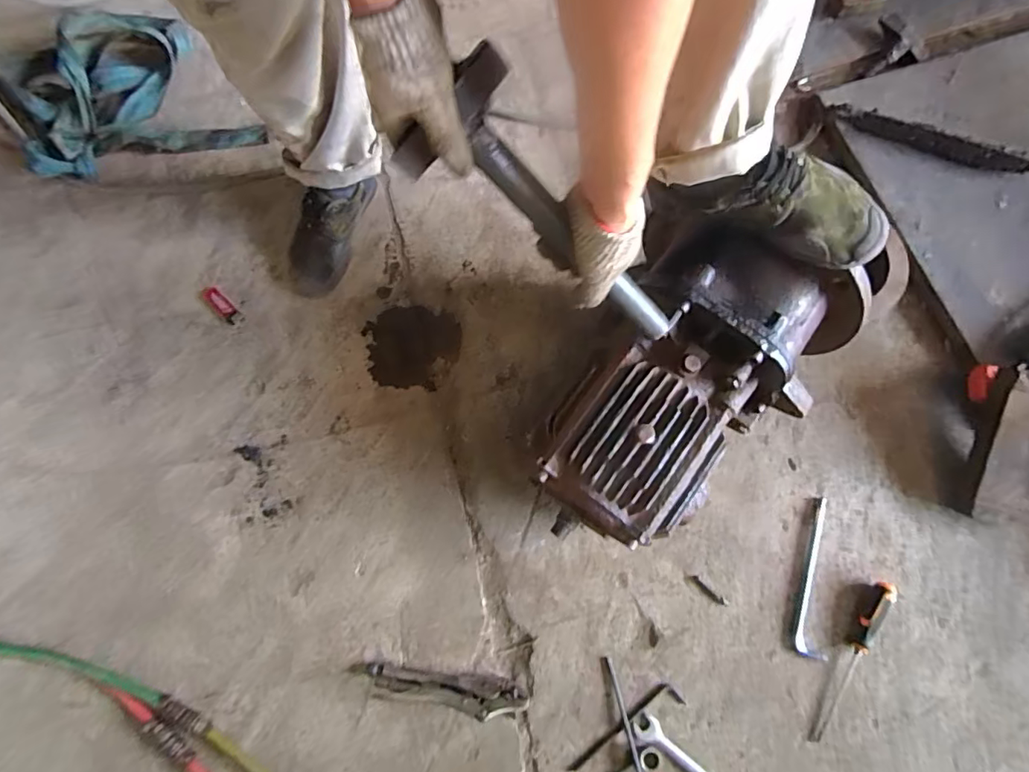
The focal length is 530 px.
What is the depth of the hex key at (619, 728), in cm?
72.7
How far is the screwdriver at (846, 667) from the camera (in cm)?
74.2
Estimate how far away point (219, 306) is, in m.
0.88
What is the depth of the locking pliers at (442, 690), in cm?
71.8
